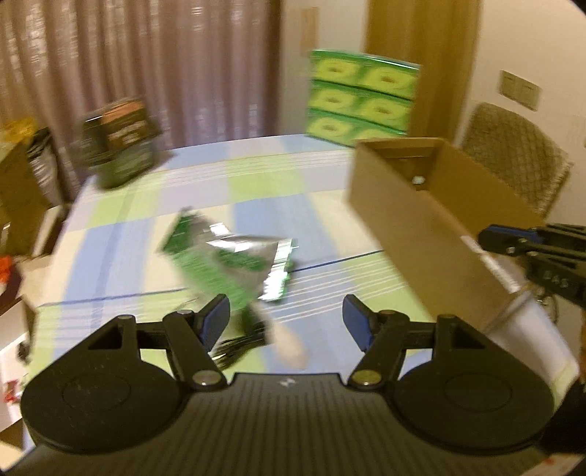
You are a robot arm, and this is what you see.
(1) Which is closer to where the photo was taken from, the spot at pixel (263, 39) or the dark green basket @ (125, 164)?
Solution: The nearer one is the dark green basket @ (125, 164).
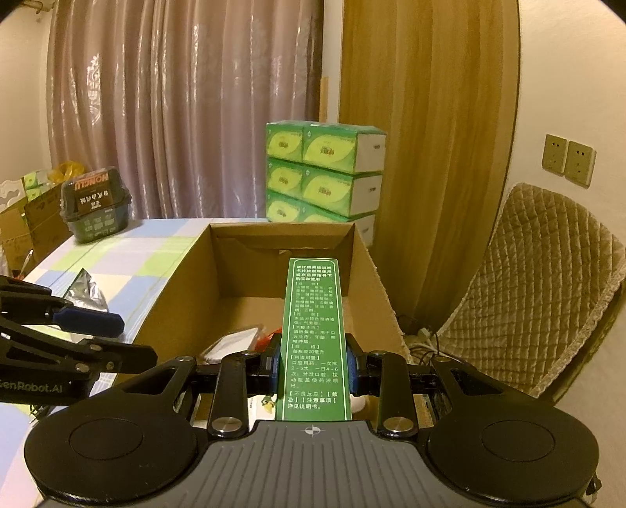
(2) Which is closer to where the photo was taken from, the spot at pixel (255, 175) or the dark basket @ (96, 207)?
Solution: The nearer one is the dark basket @ (96, 207).
